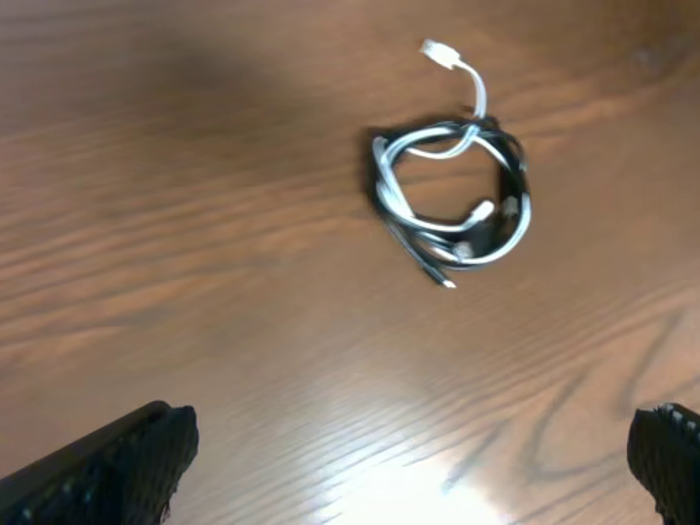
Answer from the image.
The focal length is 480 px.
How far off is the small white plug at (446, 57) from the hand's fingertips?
35.7cm
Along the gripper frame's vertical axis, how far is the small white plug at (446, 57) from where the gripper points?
up 5.3cm
